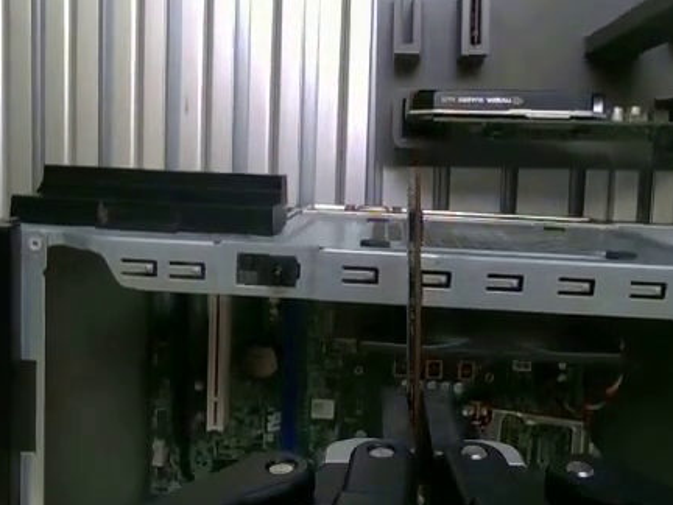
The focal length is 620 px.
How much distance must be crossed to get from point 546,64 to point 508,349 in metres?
0.198

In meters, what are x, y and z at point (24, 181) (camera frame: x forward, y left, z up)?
(0.366, 0.182, 0.042)

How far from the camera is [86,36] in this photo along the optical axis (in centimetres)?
35.2

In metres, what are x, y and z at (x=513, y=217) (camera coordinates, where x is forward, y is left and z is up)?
(0.339, -0.099, 0.020)

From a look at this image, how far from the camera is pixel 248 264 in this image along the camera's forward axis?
0.628 ft

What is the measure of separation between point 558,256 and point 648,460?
0.140 m

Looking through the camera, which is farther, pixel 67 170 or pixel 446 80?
pixel 446 80

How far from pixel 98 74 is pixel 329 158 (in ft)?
0.463

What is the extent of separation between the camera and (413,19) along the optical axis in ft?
1.057

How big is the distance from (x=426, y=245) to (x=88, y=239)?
10.8 cm

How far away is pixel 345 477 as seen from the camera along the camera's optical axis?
4.28 inches

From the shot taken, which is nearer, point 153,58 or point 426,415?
point 426,415

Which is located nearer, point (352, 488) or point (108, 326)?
point (352, 488)

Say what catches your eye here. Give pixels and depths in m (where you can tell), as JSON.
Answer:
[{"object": "ram", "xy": [415, 289]}, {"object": "expansion card", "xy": [510, 109], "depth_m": 0.268}]

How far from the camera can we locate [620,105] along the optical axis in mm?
333

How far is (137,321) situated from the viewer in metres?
0.350

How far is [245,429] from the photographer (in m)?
0.366

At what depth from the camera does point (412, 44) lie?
0.319 meters
